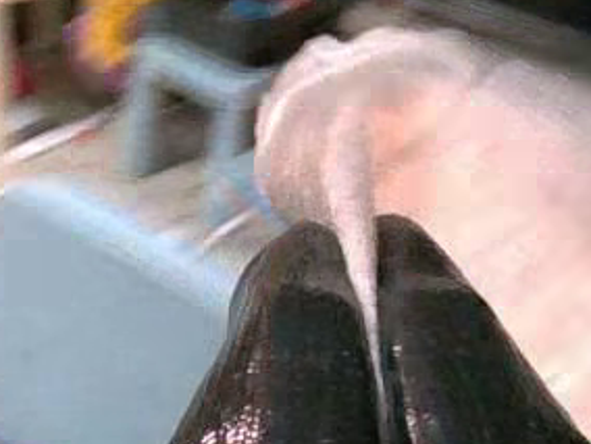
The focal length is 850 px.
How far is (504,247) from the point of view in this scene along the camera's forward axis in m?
0.115

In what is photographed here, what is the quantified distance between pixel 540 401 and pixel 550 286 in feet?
0.164

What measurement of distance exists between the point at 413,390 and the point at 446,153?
59mm

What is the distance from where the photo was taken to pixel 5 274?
16.75 inches

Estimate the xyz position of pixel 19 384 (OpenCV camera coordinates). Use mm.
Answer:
(-146, 85, 440)

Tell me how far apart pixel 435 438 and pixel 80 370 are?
0.367 meters

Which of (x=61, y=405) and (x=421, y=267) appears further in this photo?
(x=61, y=405)

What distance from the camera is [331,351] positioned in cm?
6.8

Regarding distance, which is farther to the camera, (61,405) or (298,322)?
(61,405)

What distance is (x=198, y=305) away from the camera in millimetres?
349

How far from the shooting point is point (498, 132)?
0.118m

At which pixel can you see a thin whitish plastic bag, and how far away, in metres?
(523, 194), 0.119 metres

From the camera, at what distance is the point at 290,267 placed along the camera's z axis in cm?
7.8

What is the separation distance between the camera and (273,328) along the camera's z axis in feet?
0.226

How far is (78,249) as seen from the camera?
1.277 feet

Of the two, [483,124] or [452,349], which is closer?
[452,349]

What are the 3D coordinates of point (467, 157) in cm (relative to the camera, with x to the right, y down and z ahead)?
(2.4, -0.9, 12.0)
